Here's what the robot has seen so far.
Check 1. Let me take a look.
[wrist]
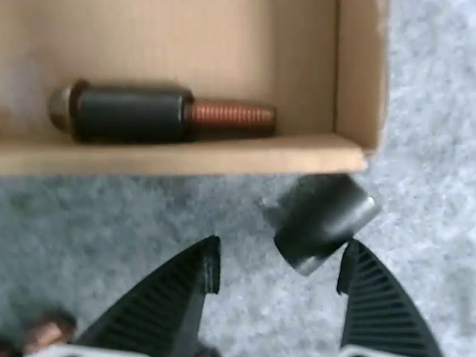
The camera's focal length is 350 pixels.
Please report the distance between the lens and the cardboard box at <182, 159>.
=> roughly 8.2 cm
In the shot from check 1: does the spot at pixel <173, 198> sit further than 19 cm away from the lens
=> no
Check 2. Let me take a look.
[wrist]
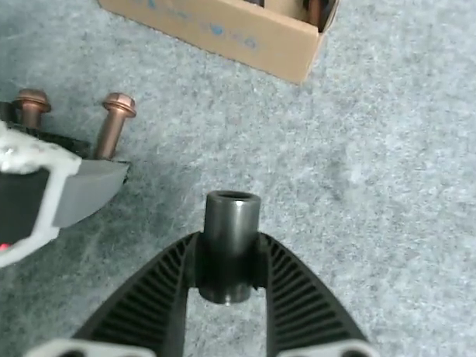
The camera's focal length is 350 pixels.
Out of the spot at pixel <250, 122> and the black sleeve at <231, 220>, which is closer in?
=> the black sleeve at <231, 220>
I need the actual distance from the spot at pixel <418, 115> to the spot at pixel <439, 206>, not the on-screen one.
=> roughly 6.1 cm
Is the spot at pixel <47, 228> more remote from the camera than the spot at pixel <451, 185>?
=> no
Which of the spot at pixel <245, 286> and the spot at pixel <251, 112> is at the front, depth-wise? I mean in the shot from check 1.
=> the spot at pixel <251, 112>
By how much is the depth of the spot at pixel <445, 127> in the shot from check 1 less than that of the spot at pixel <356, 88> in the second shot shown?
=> 11.7 cm
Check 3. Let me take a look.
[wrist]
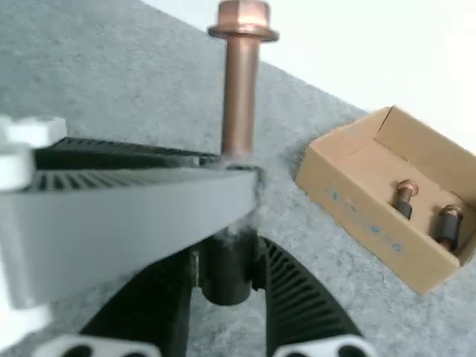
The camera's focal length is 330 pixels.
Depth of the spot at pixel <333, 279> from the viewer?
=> roughly 27.3 cm
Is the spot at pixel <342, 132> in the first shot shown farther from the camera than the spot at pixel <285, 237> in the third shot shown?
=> no
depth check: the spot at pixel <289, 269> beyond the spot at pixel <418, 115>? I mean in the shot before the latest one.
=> no
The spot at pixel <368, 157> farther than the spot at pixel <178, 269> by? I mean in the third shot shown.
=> roughly 30.1 cm
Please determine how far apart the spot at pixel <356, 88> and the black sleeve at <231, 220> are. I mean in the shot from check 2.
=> roughly 16.4 cm
